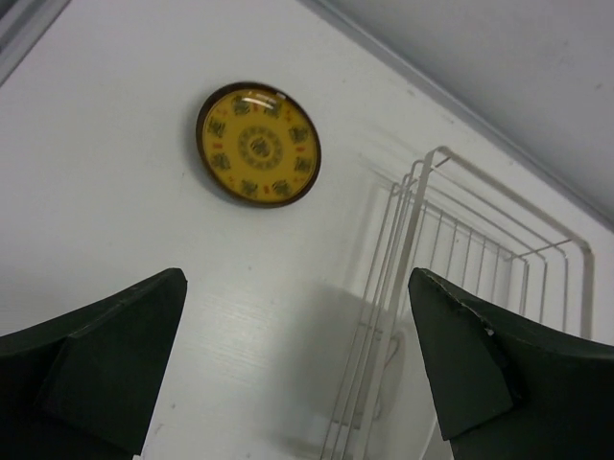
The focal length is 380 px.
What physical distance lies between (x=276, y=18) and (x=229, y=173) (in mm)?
242

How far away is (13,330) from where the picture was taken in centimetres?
30.7

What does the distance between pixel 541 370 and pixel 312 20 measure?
0.558m

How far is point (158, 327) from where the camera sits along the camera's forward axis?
0.124 meters

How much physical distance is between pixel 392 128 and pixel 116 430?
1.692 feet

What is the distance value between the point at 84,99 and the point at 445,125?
0.496 meters

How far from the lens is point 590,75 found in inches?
21.16

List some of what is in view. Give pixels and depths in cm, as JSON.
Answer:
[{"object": "yellow plate", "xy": [259, 145], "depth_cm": 42.8}]

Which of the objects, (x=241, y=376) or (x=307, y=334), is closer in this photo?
(x=241, y=376)

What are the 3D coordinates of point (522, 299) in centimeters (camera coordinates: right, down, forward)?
(33.3, 10.1, 57.6)

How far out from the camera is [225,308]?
0.383 meters

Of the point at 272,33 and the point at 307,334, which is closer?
the point at 307,334

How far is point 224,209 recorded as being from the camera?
1.329ft

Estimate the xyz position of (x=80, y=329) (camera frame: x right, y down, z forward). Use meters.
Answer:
(-0.053, 0.022, 0.086)

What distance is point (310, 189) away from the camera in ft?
1.426

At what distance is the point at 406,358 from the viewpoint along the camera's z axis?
18.06 inches

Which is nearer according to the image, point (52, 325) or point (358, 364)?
point (52, 325)

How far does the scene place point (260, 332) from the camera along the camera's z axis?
393 mm
